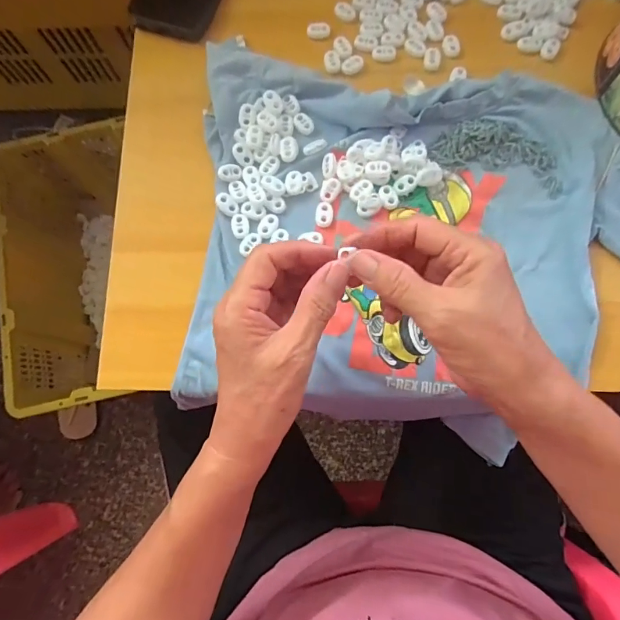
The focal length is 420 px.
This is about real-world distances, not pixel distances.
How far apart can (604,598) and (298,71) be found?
1.775 feet

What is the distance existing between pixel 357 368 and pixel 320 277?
118 mm

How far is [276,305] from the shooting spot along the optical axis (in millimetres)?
290

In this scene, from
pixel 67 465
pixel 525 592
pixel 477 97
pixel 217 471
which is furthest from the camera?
pixel 67 465

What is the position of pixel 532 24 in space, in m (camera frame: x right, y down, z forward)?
(0.213, -0.273, 0.400)

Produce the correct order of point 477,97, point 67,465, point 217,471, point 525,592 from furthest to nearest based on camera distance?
point 67,465 → point 477,97 → point 525,592 → point 217,471

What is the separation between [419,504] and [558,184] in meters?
0.357

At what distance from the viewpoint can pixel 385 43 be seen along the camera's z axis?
400 millimetres

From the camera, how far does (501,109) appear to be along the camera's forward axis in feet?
1.240

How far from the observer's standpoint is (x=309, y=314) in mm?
243

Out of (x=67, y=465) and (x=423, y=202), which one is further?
(x=67, y=465)

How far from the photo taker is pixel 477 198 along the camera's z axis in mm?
368

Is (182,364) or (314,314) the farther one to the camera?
(182,364)

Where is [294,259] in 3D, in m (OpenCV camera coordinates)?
(-0.010, -0.030, 0.252)

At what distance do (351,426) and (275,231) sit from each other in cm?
58.3

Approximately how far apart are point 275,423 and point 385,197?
8.82 inches

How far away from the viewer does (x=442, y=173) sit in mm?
372

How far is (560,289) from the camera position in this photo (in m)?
0.345

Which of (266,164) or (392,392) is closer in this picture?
(392,392)

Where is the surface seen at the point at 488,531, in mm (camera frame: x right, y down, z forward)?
(185, 230, 433)

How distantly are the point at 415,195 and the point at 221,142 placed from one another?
0.596 feet

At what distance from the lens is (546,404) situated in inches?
8.67

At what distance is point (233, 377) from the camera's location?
0.239 m
